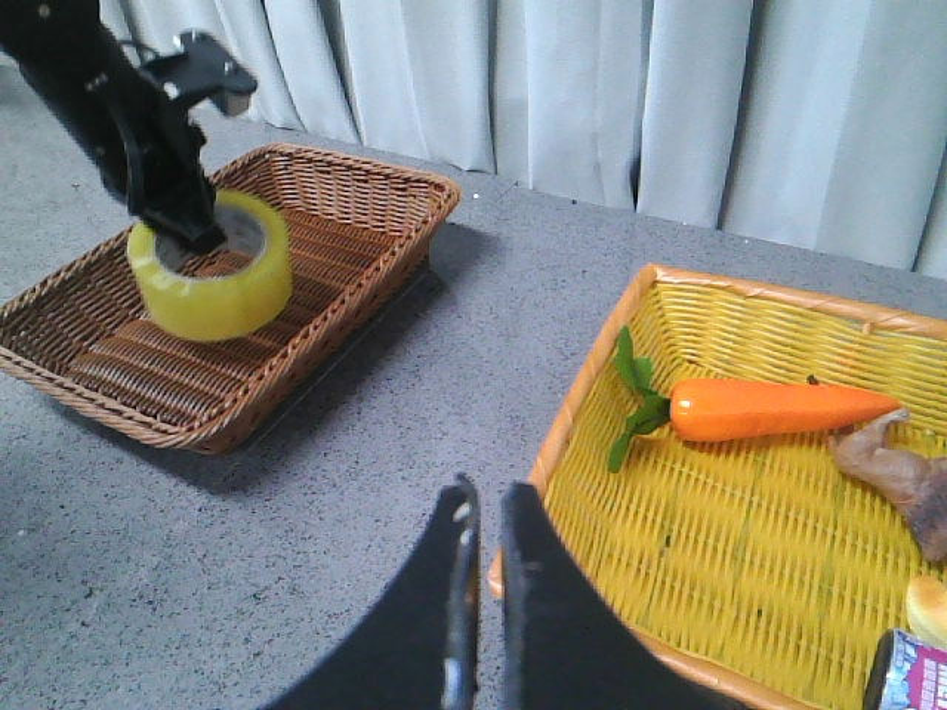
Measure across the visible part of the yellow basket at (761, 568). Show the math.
Physical size ≈ 21.7 cm
Opposite edges: (542, 448), (903, 524)
Size in pixels = √((903 - 542)² + (524 - 448)²) = 369 px
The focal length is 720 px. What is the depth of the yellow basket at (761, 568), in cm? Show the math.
Depth = focal length × physical size / size in pixels = 720 × 21.7 / 369 = 42.3 cm
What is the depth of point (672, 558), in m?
0.417
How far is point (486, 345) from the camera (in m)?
0.581
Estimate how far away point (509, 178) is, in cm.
78.0
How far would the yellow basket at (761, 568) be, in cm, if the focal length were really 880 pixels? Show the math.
Depth = focal length × physical size / size in pixels = 880 × 21.7 / 369 = 51.8 cm
